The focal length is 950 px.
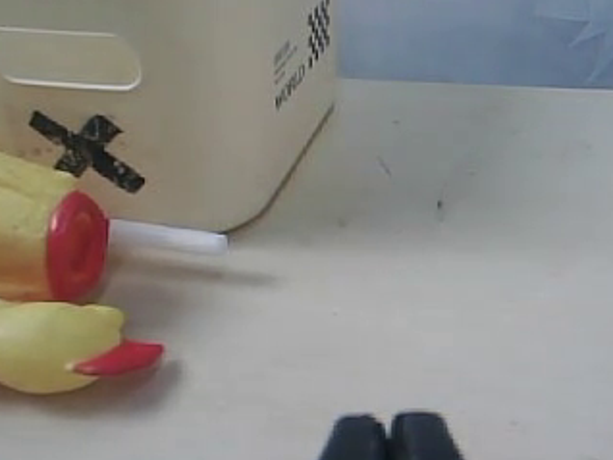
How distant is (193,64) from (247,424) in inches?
6.80

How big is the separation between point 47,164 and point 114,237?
0.051 meters

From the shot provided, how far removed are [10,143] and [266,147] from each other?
13.1 centimetres

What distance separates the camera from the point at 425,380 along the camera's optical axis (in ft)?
1.347

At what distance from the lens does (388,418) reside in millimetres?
389

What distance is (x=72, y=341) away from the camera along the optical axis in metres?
0.401

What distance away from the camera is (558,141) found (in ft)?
1.950

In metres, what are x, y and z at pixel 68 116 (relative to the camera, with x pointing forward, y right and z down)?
(0.487, -0.118, -0.057)

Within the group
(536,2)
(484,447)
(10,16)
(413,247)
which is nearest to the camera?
(484,447)

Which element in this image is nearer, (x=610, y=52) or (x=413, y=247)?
(x=413, y=247)

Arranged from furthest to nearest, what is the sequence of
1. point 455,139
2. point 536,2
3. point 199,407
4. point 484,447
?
point 536,2, point 455,139, point 199,407, point 484,447

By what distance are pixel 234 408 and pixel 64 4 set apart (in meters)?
0.200

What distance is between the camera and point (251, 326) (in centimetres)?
45.4

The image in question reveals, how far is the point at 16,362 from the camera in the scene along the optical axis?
396 millimetres

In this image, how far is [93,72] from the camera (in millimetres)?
478

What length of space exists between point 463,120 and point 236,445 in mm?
321

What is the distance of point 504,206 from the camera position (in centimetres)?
53.0

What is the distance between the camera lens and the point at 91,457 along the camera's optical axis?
39.0 cm

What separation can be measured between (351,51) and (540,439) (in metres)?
0.530

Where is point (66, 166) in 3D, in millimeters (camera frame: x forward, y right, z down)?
(507, -124, -33)

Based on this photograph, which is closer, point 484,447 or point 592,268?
point 484,447

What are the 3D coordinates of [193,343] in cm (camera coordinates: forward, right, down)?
(44.6, -5.2, 5.3)

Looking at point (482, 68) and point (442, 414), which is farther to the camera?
point (482, 68)
